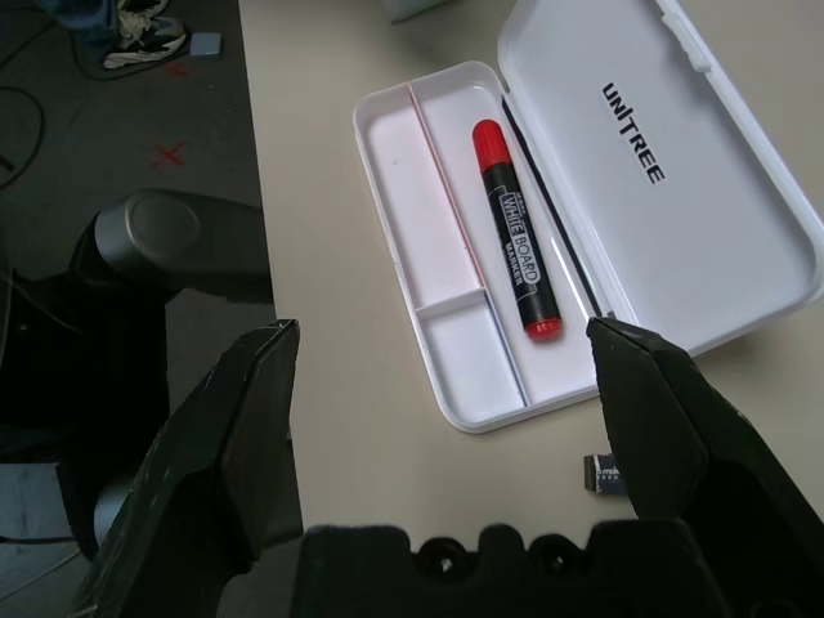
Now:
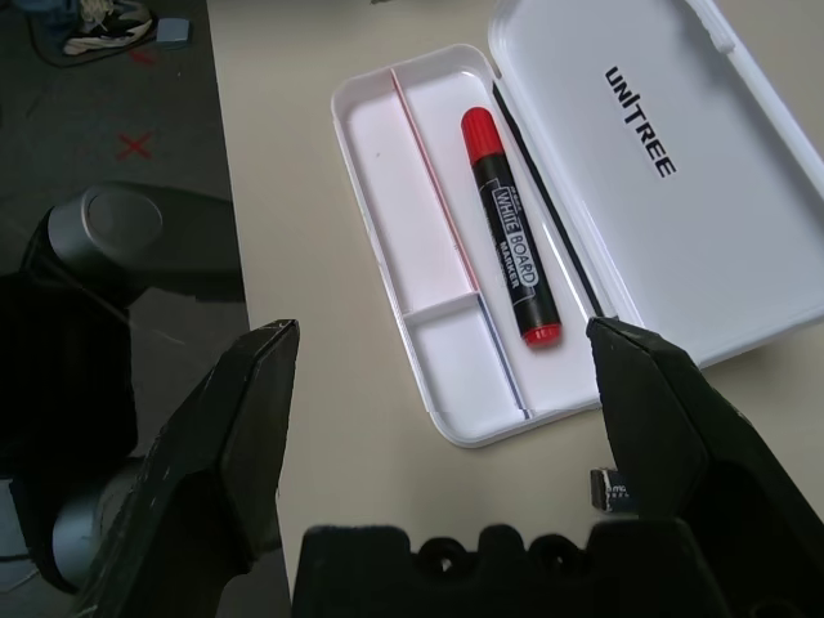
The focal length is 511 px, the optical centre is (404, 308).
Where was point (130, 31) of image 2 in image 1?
[165, 46]
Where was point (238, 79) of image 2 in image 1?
[269, 95]
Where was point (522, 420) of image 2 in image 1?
[523, 407]
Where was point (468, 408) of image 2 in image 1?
[474, 396]
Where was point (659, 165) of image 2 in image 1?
[650, 172]
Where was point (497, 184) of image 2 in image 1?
[504, 190]
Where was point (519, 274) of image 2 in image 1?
[522, 273]
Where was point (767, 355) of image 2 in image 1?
[756, 347]
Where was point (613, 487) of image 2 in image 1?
[603, 470]
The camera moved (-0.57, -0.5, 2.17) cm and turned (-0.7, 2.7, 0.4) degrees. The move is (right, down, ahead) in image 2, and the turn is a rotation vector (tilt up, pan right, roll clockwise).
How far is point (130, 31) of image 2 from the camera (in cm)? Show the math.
In image 1: (165, 46)
Lens distortion: small
Without the rotation = (165, 46) rotated by (0.7, -2.7, -0.4) degrees = (131, 33)
Disparity in y = 33 - 31 = 2 px, too small to triangulate
Depth by eye ≈ 134.4 cm
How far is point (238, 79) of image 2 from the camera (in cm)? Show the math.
In image 1: (269, 95)
Lens distortion: small
Without the rotation = (269, 95) rotated by (0.7, -2.7, -0.4) degrees = (241, 86)
Disparity in y = 86 - 79 = 7 px, too small to triangulate
Depth by eye ≈ 29.0 cm
